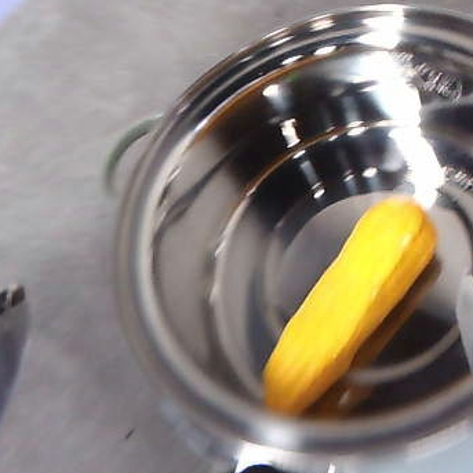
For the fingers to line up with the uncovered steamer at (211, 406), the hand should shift 0.7 in left.
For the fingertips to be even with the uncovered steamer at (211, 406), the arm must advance 4.4 in.
